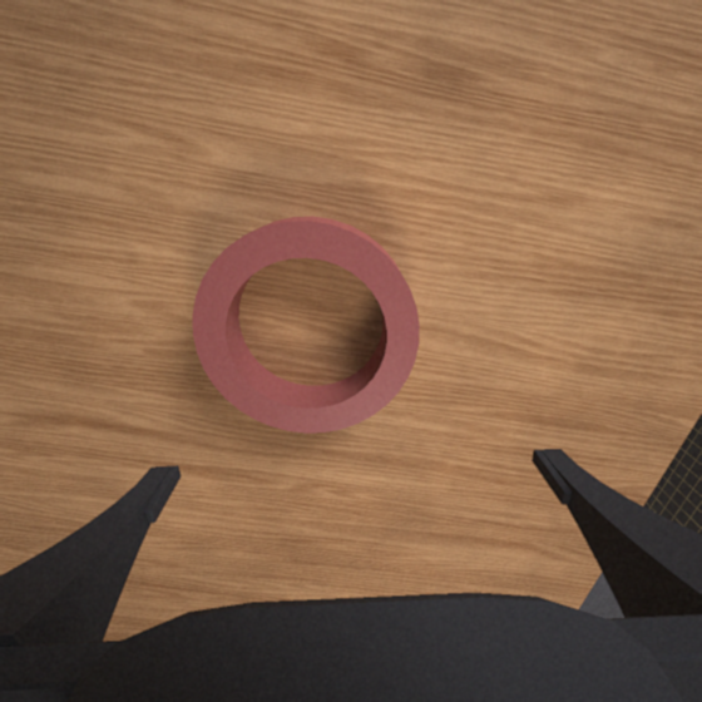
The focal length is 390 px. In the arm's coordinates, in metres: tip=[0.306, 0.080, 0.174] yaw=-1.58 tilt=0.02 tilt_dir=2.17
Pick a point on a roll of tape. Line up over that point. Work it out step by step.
Roll of tape: at (273, 390)
Where the gripper would land: (353, 334)
Gap right in the image ≈ -0.043 m
Gap up in the image ≈ -0.023 m
Image right, in the arm's axes = (cos(yaw), sin(yaw)) = (cos(-1.58), sin(-1.58)) = (-0.009, -1.000)
Image up, in the arm's axes = (-sin(yaw), cos(yaw)) = (1.000, -0.009)
Move = gap right × image right + gap up × image up = -0.043 × (-0.009, -1.000) + (-0.023) × (1.000, -0.009) = (-0.023, 0.043) m
Target = tip + move = (0.306, 0.080) + (-0.023, 0.043) = (0.283, 0.123) m
Length of the move = √((-0.023)² + 0.043²) = 0.049 m
Lined up before the move (within 0.02 m)? 0.049 ≥ 0.02, so no
